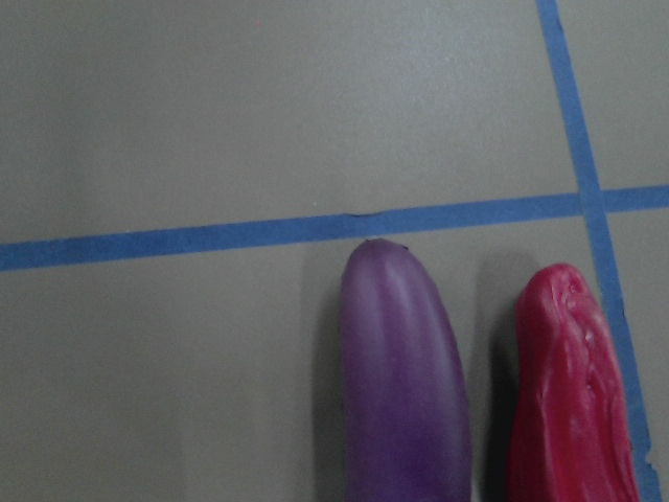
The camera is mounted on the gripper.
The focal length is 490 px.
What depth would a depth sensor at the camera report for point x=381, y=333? 15.7 centimetres.
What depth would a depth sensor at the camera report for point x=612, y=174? 21.0 centimetres.
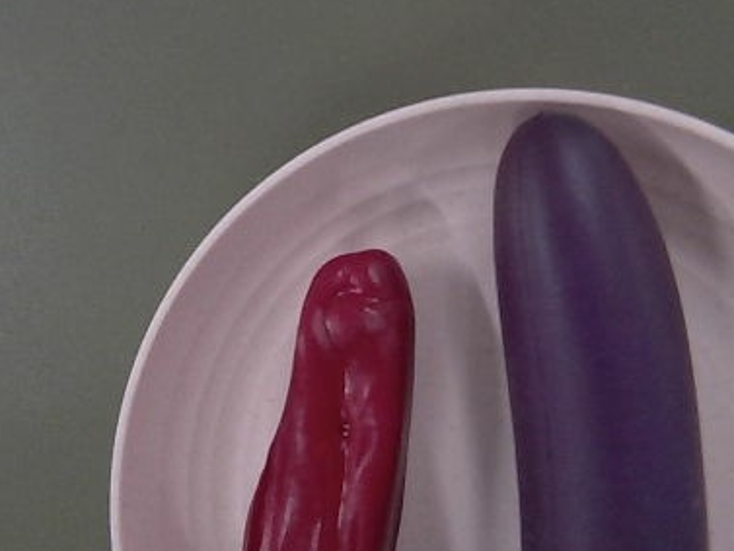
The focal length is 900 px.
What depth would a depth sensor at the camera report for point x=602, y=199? 19.5 centimetres.
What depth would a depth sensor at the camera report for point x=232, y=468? 24.2 centimetres.
